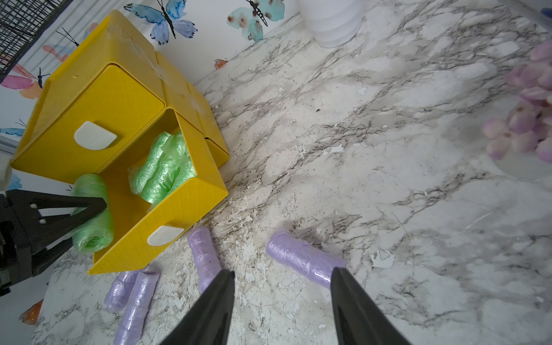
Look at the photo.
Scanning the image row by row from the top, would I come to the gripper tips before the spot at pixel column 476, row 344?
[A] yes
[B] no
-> A
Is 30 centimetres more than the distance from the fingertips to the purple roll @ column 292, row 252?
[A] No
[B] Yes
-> B
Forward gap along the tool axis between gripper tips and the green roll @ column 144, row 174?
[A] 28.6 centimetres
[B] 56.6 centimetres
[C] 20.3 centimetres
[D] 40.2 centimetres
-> C
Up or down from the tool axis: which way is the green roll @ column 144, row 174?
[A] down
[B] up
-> A
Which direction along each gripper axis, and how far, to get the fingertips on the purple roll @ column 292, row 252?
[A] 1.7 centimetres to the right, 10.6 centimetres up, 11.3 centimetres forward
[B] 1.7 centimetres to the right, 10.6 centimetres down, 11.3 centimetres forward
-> B
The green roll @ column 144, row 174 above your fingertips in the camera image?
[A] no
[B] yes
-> B
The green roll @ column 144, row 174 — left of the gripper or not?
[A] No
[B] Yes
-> B
